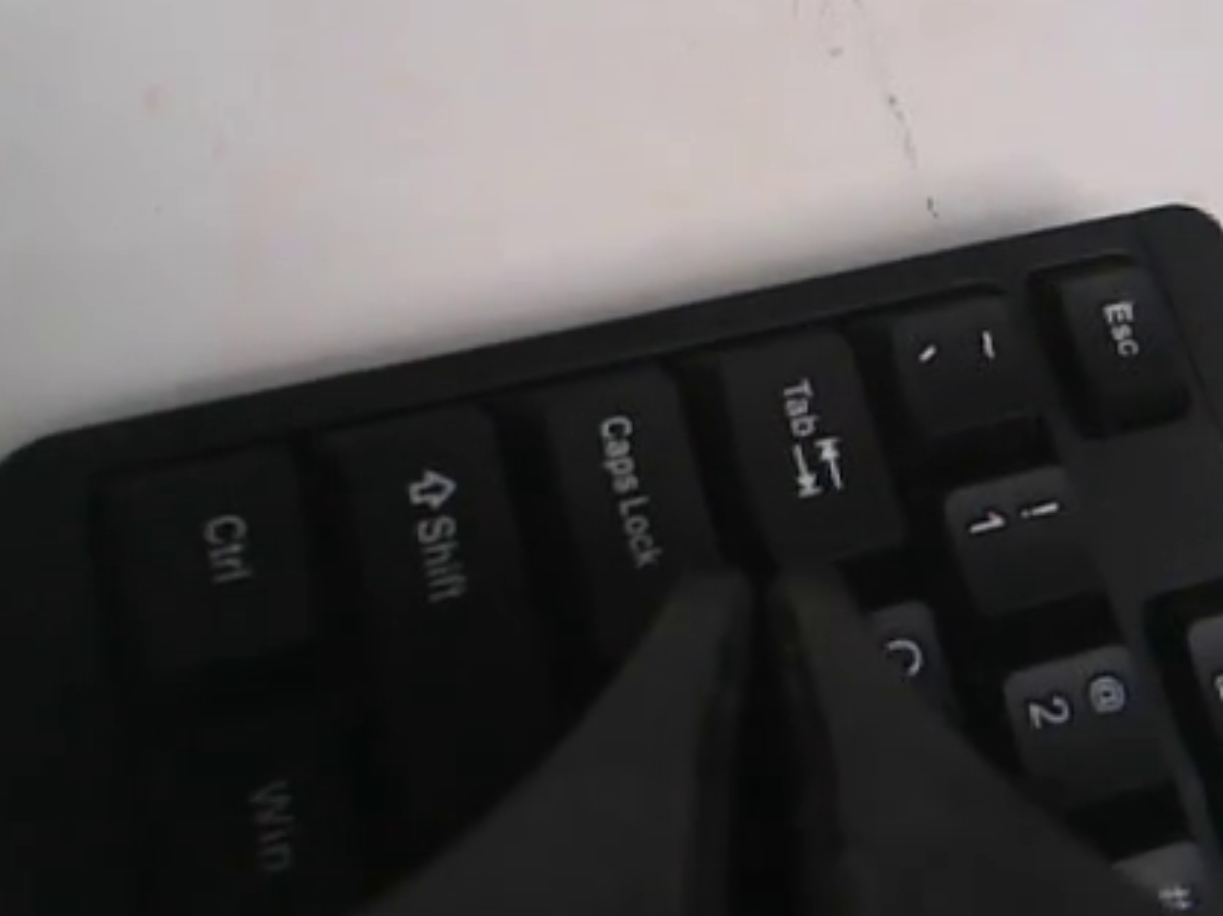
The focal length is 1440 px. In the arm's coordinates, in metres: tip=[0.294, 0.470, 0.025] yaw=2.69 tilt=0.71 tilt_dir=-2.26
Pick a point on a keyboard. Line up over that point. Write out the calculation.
Keyboard: pixel (264, 636)
Where the gripper would land: (674, 765)
Offset right in the image ~ -0.041 m
Offset up in the image ~ 0.010 m
Image right, in the arm's axes = (cos(yaw), sin(yaw)) = (cos(2.69), sin(2.69)) = (-0.900, 0.436)
Image up, in the arm's axes = (-sin(yaw), cos(yaw)) = (-0.436, -0.900)
Move = offset right * image right + offset up * image up = -0.041 * (-0.900, 0.436) + 0.010 * (-0.436, -0.900) = (0.033, -0.027) m
Goal = tip + move = (0.294, 0.470) + (0.033, -0.027) = (0.327, 0.443) m
Length of the move = sqrt(0.033**2 + (-0.027)**2) = 0.043 m
Lined up before the move (within 0.02 m)? 0.043 >= 0.02, so no
